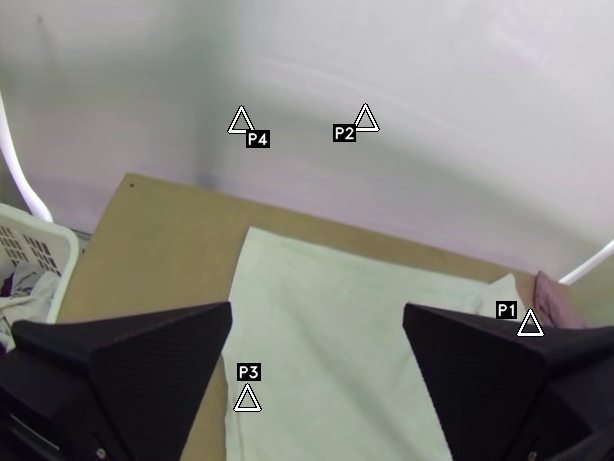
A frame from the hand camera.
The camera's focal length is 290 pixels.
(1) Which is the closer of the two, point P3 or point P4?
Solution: Point P3.
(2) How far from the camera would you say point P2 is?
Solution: 42.6cm.
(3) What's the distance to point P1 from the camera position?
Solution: 51.6cm.
